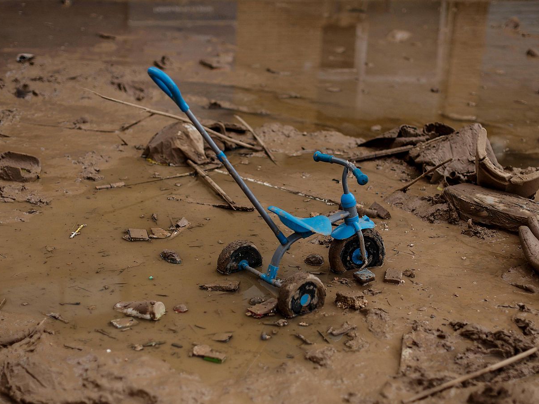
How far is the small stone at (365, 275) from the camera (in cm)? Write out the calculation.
Edge pixels: (355, 279), (373, 273)
True size: about 15.7 cm
Size in pixels = sqrt((373 - 355)^2 + (279 - 273)^2) = 19 px
Focal length: about 550 px
Depth = focal length * true size / size in pixels = 550 * 15.7 / 19 = 454.5 cm
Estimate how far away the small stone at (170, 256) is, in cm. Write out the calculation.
Edge pixels: (160, 253), (182, 260)
True size: about 20.3 cm
Size in pixels = sqrt((182 - 160)^2 + (260 - 253)^2) = 23 px
Depth = focal length * true size / size in pixels = 550 * 20.3 / 23 = 485.4 cm
